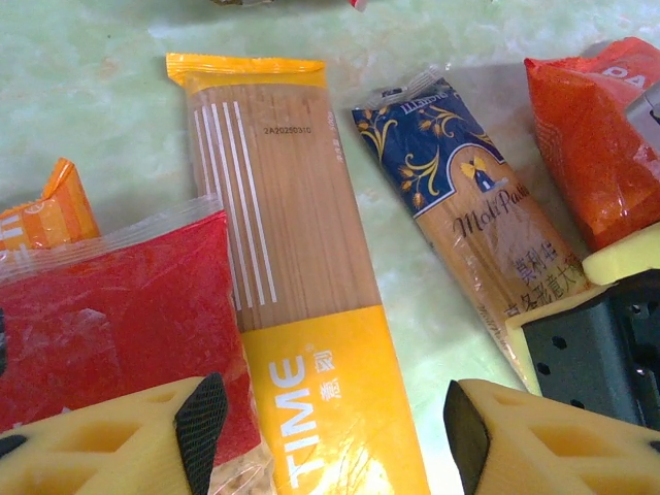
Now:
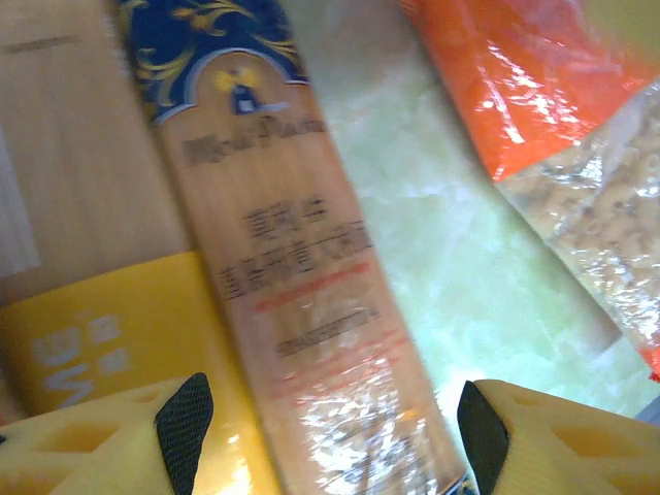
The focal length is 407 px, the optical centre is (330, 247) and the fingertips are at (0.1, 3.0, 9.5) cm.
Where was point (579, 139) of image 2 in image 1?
out of view
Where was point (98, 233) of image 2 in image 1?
[321, 282]
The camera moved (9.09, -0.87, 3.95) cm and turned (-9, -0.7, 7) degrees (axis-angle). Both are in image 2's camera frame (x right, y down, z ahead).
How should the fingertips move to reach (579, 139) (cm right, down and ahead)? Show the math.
In image 1: out of view, so can't triangulate
Estimated depth ~ 19.2 cm
Right of the camera ~ 11.9 cm
Down from the camera ~ -5.1 cm
Offset = (right, down, depth) - fingertips = (11.9, -5.1, 19.2) - (0.1, 3.0, 9.5) = (11.8, -8.1, 9.7) cm
Is that point where the fingertips would close? no
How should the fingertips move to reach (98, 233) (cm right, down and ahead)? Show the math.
In image 1: (321, 282)
Lens distortion: small
Corrected for the turn = (321, 282) rotated by (9, 0.7, -7) degrees = (326, 219)
Parallax in x = 326 - 98 = 228 px
Pixels from centre = 326 - 330 = -4 px
Depth = (focal length * move right - pixels from centre * move ahead) / parallax = (407 * 9.09 - (-4) * 3.95) / 228 = (3699.63 - (-15.8)) / 228 = 3715.43 / 228 = 16.3 cm
Right of the camera = (x - centre x) * depth / focal length = (98 - 330) * 16.3 / 407 = -9.3 cm
Down from the camera = (y - centre y) * depth / focal length = (233 - 247) * 16.3 / 407 = -0.6 cm
Offset = (right, down, depth) - fingertips = (-9.3, -0.6, 16.3) - (0.1, 3.0, 9.5) = (-9.4, -3.6, 6.8) cm
Is that point where the fingertips would close? no
